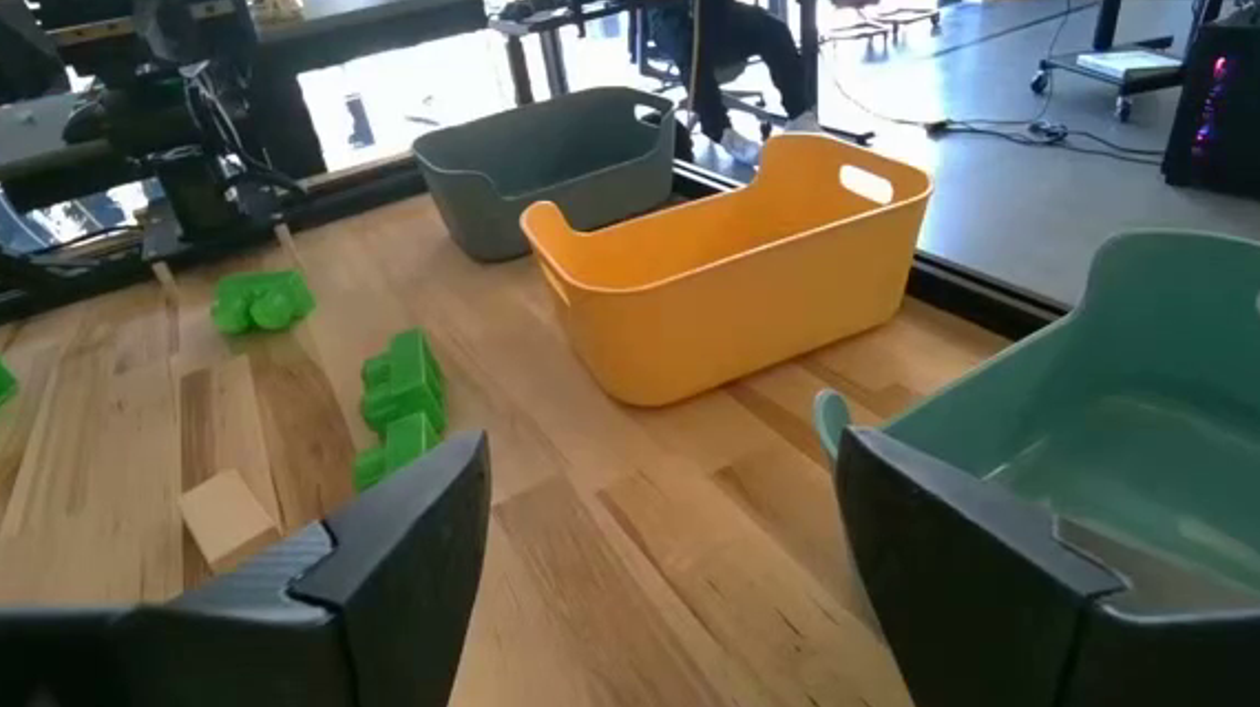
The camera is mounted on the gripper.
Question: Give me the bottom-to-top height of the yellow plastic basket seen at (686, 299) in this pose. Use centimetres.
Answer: 8.0 cm.

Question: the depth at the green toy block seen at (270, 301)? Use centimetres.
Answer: 50.7 cm.

